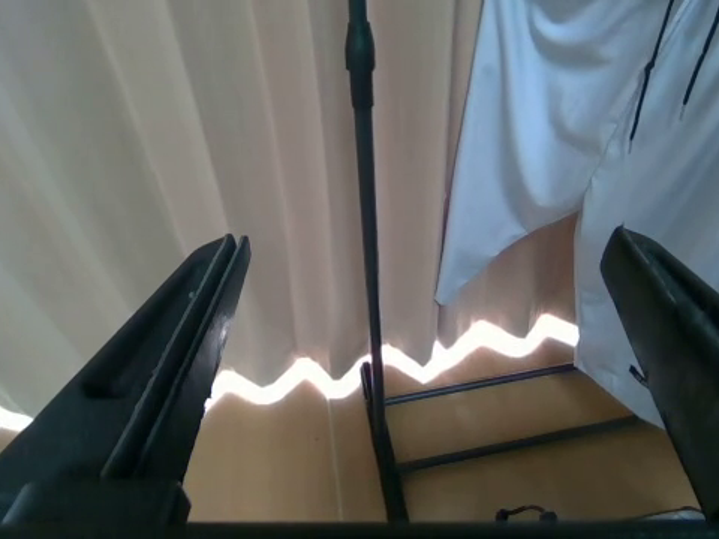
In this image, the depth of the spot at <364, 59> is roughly 637 mm.
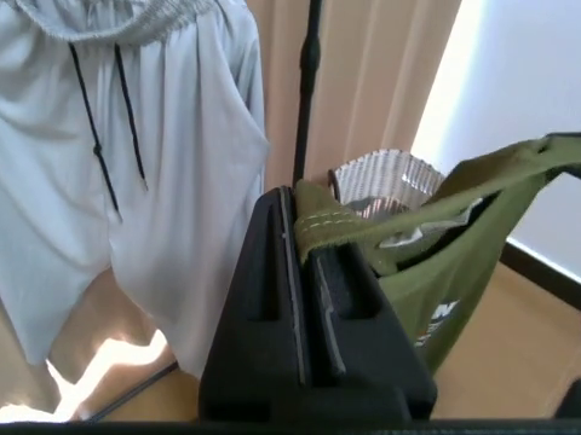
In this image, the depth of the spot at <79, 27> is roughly 428 mm.
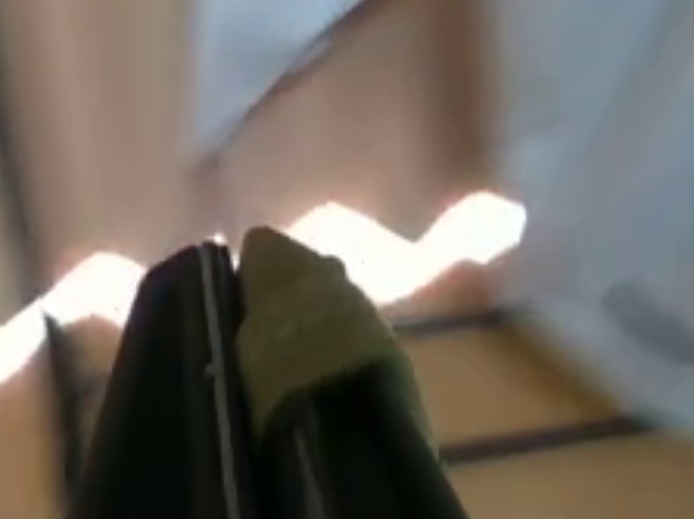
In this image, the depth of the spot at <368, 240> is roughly 1110 mm.
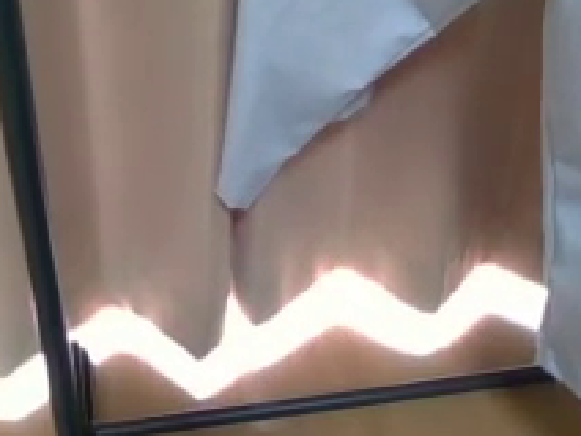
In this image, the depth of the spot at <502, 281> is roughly 992 mm.
